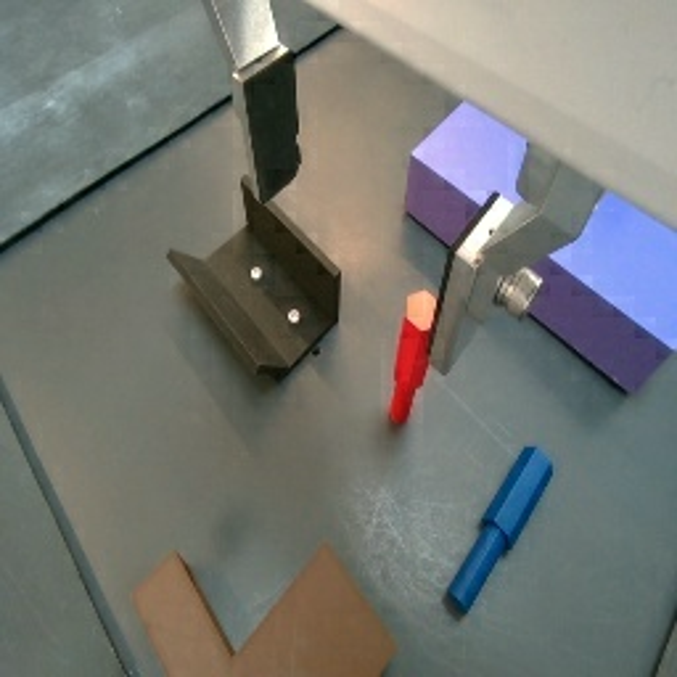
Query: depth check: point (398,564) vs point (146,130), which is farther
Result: point (146,130)
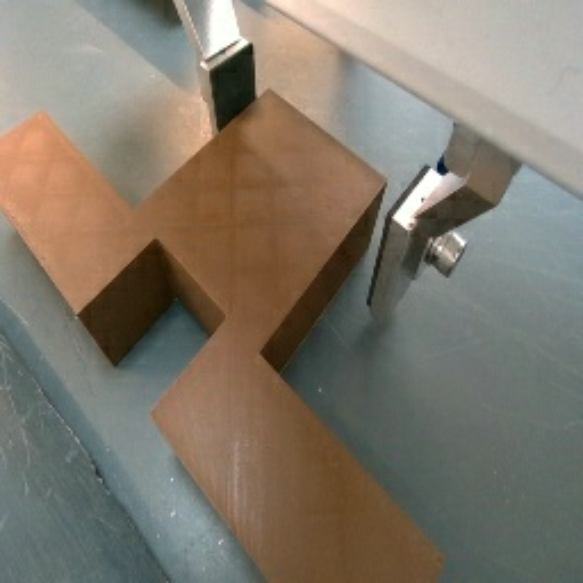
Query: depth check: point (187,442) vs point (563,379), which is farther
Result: point (563,379)
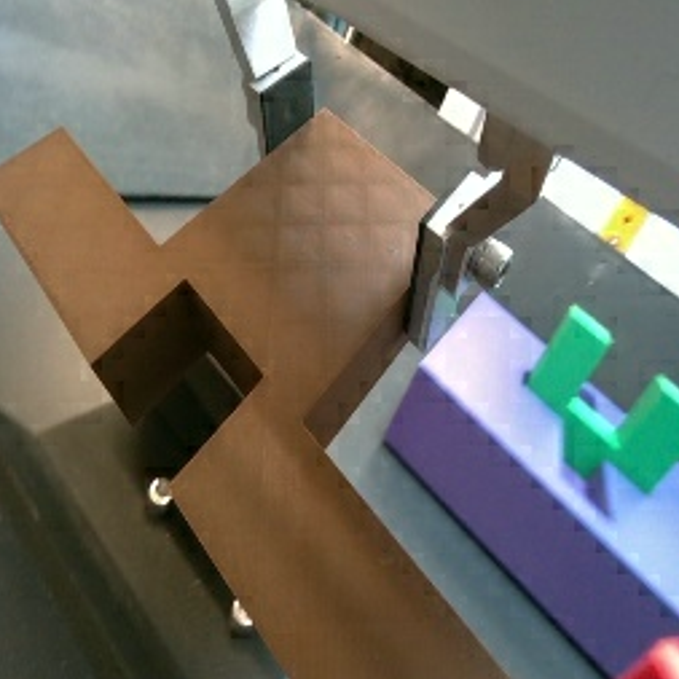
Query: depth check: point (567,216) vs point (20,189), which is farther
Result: point (567,216)
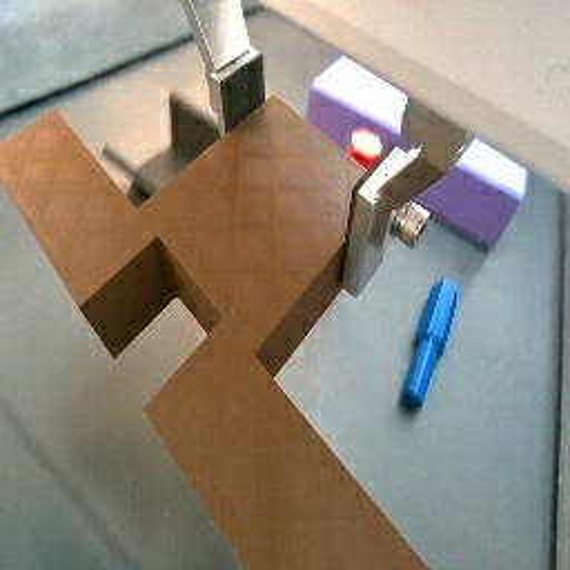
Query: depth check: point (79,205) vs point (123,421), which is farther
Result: point (123,421)
